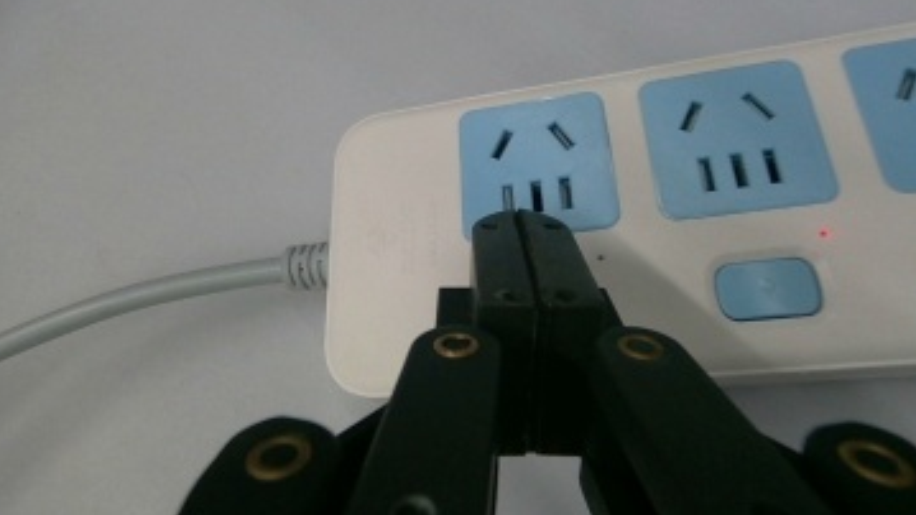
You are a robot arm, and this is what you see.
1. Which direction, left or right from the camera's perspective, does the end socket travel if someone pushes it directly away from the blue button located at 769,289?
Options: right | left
left
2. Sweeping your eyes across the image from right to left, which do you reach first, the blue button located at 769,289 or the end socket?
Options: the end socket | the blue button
the blue button
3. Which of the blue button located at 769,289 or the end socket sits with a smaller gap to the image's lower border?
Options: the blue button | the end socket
the blue button
